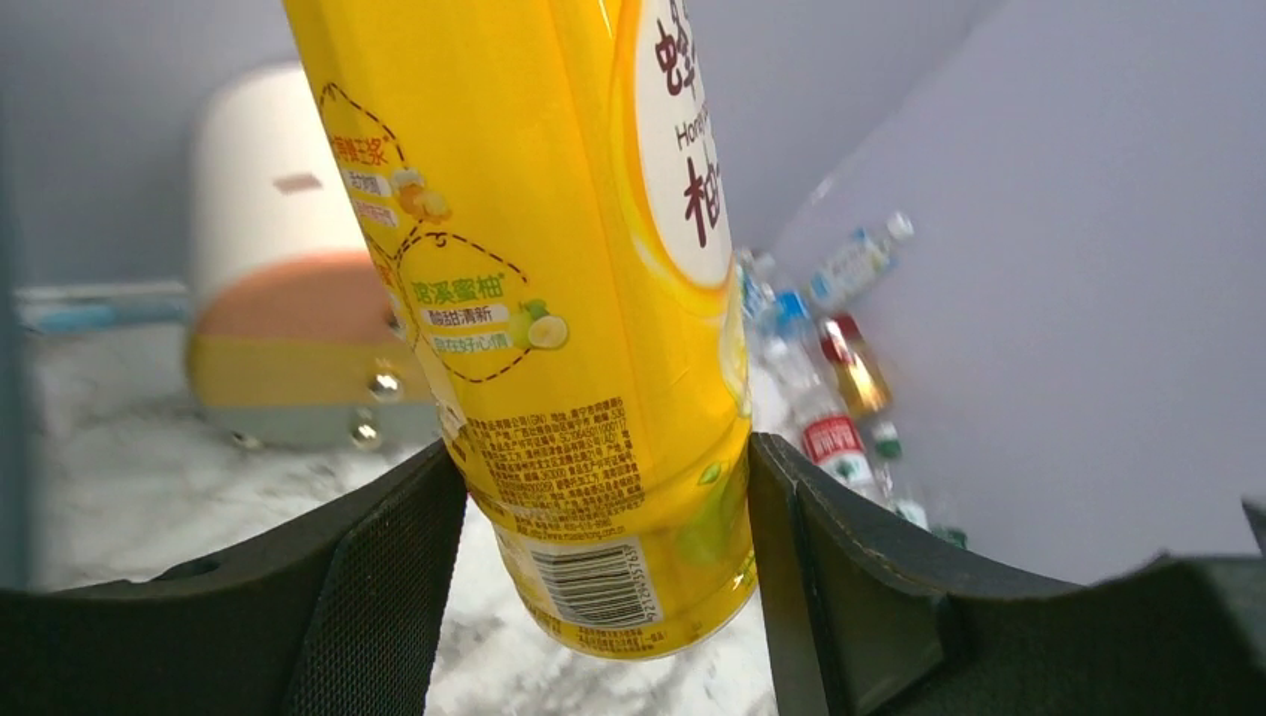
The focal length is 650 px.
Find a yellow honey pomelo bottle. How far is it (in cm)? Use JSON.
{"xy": [515, 120], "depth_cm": 8.1}
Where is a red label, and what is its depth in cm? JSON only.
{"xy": [832, 439], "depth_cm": 78.4}
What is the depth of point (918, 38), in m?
0.708
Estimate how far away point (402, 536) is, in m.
0.102
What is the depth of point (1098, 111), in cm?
65.9
